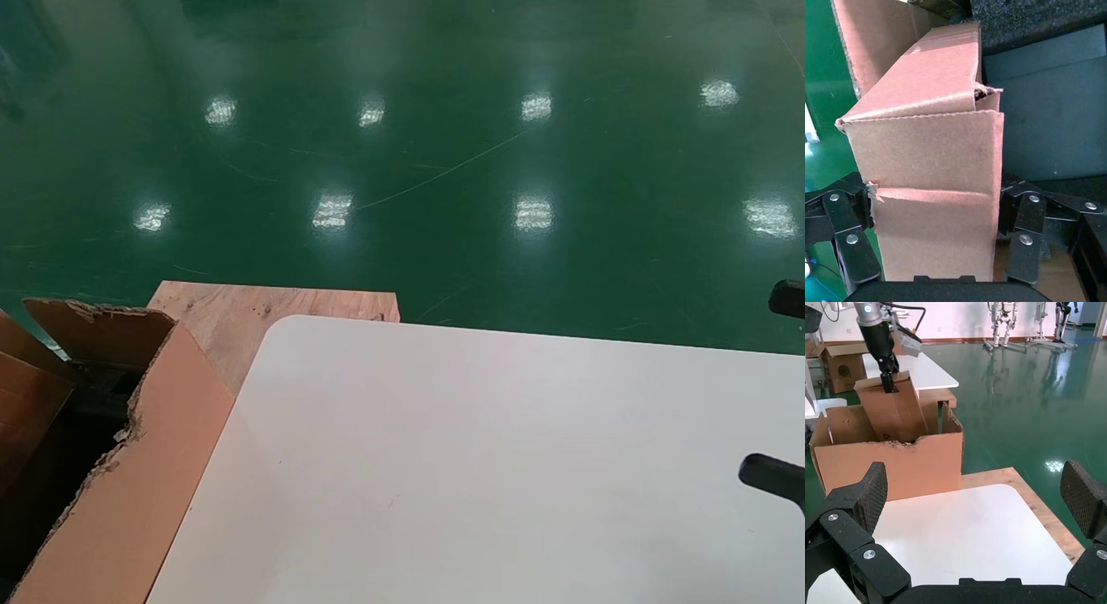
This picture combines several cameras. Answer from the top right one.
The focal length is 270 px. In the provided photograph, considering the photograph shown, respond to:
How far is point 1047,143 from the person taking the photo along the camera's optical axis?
0.455m

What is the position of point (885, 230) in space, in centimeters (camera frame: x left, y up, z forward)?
(3.6, -4.0, 13.4)

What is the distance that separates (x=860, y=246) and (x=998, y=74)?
385 mm

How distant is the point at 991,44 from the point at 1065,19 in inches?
3.36

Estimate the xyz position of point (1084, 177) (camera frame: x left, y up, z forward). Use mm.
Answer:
(-196, -42, 458)

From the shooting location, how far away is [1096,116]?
42.4 cm

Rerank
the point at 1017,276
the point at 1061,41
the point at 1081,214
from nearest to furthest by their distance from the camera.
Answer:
the point at 1017,276 → the point at 1081,214 → the point at 1061,41

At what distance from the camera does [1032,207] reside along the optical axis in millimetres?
120

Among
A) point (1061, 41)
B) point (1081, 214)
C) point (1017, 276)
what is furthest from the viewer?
point (1061, 41)

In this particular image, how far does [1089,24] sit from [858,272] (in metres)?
0.405

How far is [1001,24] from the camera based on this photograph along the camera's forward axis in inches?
13.80

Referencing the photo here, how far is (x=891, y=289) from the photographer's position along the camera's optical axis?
2.75 inches

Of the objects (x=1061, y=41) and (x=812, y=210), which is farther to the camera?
(x=1061, y=41)

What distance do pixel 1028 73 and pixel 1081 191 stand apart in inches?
7.36

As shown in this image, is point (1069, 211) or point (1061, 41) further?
point (1061, 41)

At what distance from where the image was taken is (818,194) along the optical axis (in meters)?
0.114

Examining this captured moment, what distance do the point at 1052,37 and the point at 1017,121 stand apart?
12.6 cm

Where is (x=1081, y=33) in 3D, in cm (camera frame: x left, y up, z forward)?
(-16.2, 15.4, 38.8)

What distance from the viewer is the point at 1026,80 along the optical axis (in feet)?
1.397

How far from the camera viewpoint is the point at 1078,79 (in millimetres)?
410

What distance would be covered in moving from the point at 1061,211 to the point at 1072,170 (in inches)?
14.27

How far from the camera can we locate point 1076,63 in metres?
0.403
